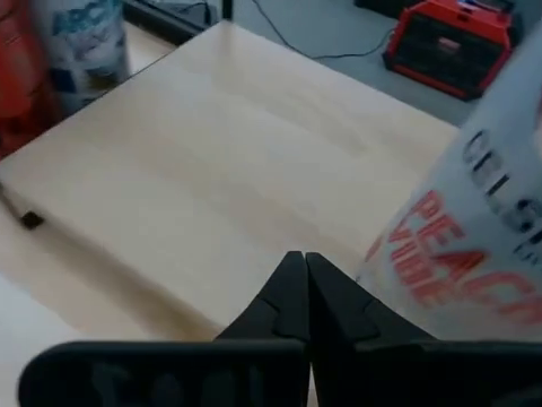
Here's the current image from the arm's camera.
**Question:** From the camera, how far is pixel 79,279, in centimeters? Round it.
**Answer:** 19cm

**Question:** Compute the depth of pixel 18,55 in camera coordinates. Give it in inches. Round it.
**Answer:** 7in

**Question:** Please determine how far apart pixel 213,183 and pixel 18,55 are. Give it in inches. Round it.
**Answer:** 4in

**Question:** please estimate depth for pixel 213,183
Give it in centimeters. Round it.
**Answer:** 19cm

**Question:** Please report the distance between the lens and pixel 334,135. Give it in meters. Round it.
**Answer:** 0.22m

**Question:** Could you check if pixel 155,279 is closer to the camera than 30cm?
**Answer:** yes

